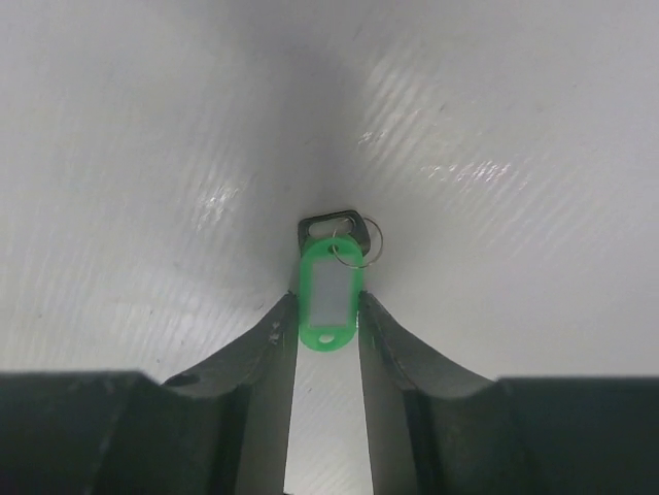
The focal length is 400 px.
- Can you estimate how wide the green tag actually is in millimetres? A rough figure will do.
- It measures about 21 millimeters.
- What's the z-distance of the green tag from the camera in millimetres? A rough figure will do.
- That's 142 millimeters.
